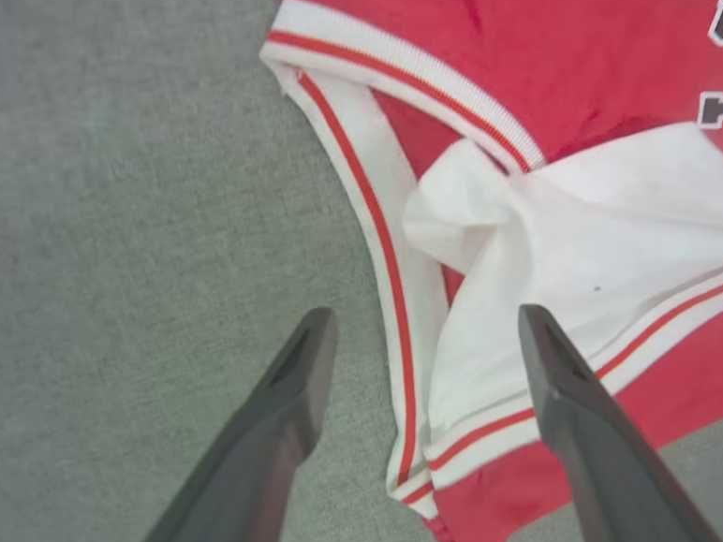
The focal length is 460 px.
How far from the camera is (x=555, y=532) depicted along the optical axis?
18.7 cm

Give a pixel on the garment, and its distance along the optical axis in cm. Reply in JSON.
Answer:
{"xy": [587, 237], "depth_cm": 14.2}

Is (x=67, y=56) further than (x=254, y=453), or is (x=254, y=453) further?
(x=67, y=56)

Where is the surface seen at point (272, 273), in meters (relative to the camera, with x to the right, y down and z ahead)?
(-0.030, 0.001, 0.168)

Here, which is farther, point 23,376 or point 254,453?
point 23,376

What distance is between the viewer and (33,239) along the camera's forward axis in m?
0.167

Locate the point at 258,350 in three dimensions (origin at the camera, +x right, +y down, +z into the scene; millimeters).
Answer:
(-35, 28, 171)

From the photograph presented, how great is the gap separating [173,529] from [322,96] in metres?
0.126

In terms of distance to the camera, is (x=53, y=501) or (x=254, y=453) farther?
(x=53, y=501)

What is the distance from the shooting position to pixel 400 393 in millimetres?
170

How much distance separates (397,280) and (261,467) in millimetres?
97

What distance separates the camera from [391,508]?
182 millimetres

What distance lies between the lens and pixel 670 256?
14.9 cm

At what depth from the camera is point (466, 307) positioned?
0.148 metres

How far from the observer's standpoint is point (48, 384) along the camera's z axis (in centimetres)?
17.1

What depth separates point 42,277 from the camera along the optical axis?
168mm

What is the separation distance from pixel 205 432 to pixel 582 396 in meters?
0.141

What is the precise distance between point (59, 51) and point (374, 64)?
0.101 meters
